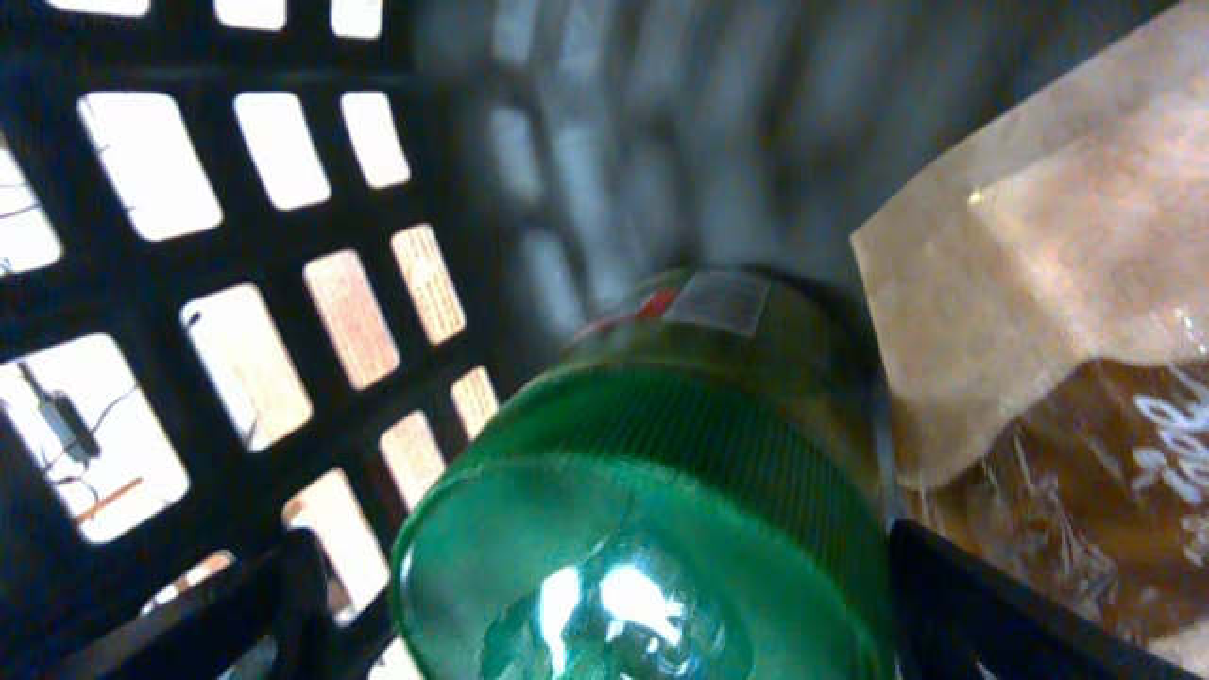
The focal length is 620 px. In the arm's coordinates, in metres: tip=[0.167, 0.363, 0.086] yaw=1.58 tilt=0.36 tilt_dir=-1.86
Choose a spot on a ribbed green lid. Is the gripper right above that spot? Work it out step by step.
Ribbed green lid: pixel (645, 541)
Spot straight below the gripper: (601, 558)
Gap right in the picture ≈ 0.012 m
Gap up in the picture ≈ 0.021 m
Picture right, in the arm's axes = (cos(yaw), sin(yaw)) = (cos(1.58), sin(1.58)) = (-0.009, 1.000)
Picture up, in the arm's axes = (-sin(yaw), cos(yaw)) = (-1.000, -0.009)
Move = gap right · picture right + gap up · picture up = 0.012 · (-0.009, 1.000) + 0.021 · (-1.000, -0.009) = (-0.021, 0.012) m
Target = tip + move = (0.167, 0.363) + (-0.021, 0.012) = (0.146, 0.375) m
Length of the move = √((-0.021)² + 0.012²) = 0.024 m
Lined up (within 0.02 m)? 0.024 ≥ 0.02, so no
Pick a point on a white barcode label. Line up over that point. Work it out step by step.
White barcode label: pixel (720, 301)
Spot straight below the gripper: (601, 558)
Gap right in the picture ≈ 0.010 m
Gap up in the picture ≈ 0.033 m
Picture right, in the arm's axes = (cos(yaw), sin(yaw)) = (cos(1.58), sin(1.58)) = (-0.009, 1.000)
Picture up, in the arm's axes = (-sin(yaw), cos(yaw)) = (-1.000, -0.009)
Move = gap right · picture right + gap up · picture up = 0.010 · (-0.009, 1.000) + 0.033 · (-1.000, -0.009) = (-0.033, 0.010) m
Target = tip + move = (0.167, 0.363) + (-0.033, 0.010) = (0.134, 0.373) m
Length of the move = √((-0.033)² + 0.010²) = 0.034 m
Lined up to begin with (within 0.02 m)? 0.034 ≥ 0.02, so no
